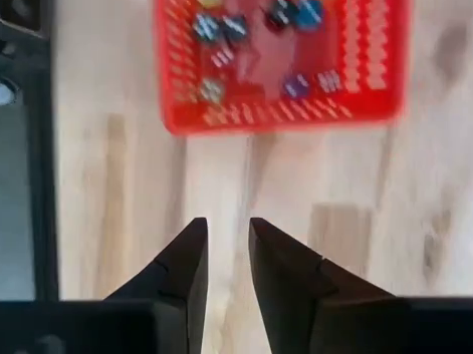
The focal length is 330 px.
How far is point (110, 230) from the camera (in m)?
0.242
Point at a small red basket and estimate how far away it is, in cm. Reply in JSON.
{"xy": [351, 53], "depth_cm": 18.2}
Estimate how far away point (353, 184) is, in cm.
21.5
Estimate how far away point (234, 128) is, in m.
0.162
